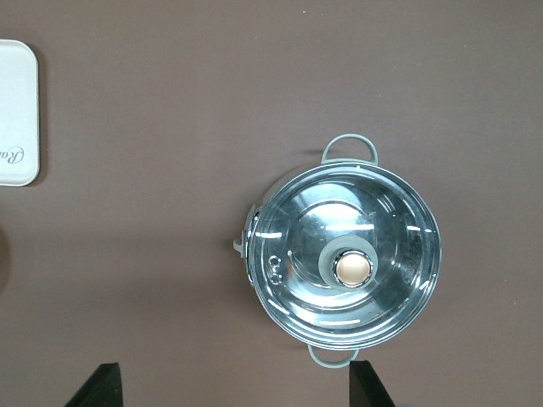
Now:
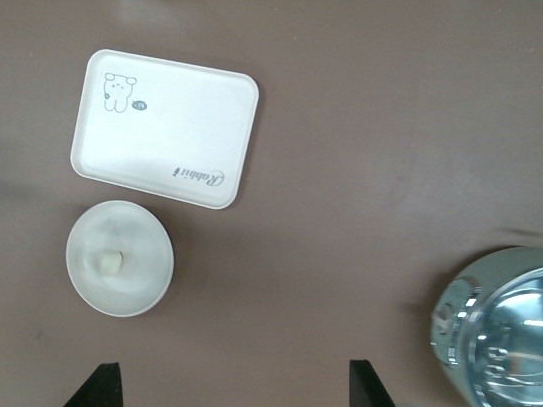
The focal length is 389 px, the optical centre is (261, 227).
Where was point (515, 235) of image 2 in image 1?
[308, 155]
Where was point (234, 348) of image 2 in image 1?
[76, 321]
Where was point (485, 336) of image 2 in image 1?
[292, 253]
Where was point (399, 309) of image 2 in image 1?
[221, 247]
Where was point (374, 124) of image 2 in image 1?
[159, 72]
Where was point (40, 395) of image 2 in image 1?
out of view
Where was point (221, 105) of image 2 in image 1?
[1, 77]
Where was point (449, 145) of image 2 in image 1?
[232, 81]
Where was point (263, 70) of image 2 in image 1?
[36, 33]
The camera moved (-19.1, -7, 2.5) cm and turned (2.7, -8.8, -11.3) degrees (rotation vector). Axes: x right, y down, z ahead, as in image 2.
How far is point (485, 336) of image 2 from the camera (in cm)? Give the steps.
In image 1: (292, 253)
Lens distortion: small
Without the rotation = (292, 253) rotated by (-2.7, 8.8, 11.3) degrees = (345, 284)
Shift in x = 345 − 485 = -140 px
Pixels from centre = 345 − 261 = 84 px
Depth = (focal length × move right − pixels from centre × move ahead) / shift = (389 × (-19.1) − 84 × 2.5) / (-140) = (-7429.9 − 210) / (-140) = -7639.9 / (-140) = 54.6 cm
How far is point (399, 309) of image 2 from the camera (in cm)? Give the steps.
In image 1: (221, 247)
Lens distortion: small
Without the rotation = (221, 247) rotated by (-2.7, 8.8, 11.3) degrees = (276, 263)
Shift in x = 276 − 399 = -123 px
Pixels from centre = 276 − 261 = 15 px
Depth = (focal length × move right − pixels from centre × move ahead) / shift = (389 × (-19.1) − 15 × 2.5) / (-123) = (-7429.9 − 37.5) / (-123) = -7467.4 / (-123) = 60.7 cm
